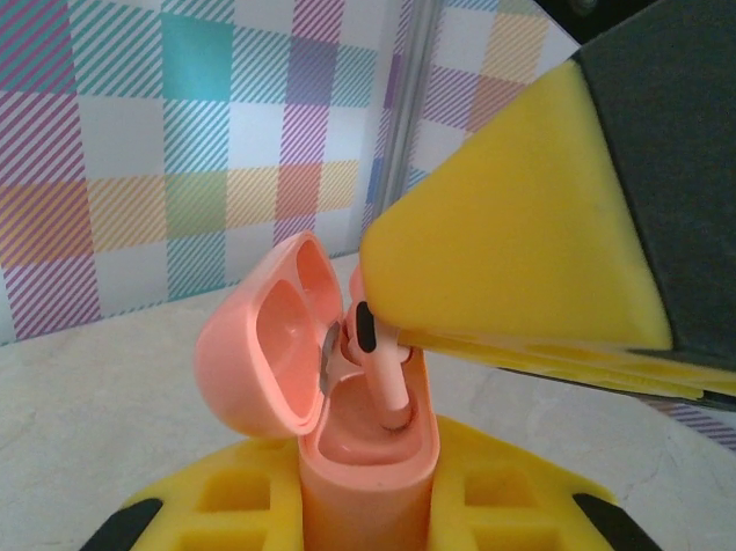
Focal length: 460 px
So which is further, the spot at pixel (456, 87) or the pebble-shaped salmon-pink charging case @ (370, 458)?
The spot at pixel (456, 87)

So which is further, the spot at pixel (413, 233) or the spot at pixel (30, 490)?
The spot at pixel (30, 490)

So which is further, the spot at pixel (245, 470) or the spot at pixel (179, 262)?
The spot at pixel (179, 262)

So which is further, the spot at pixel (139, 279) or the spot at pixel (412, 230)?
The spot at pixel (139, 279)

For this image, determine the depth of the small salmon-pink earbud @ (387, 384).
70mm

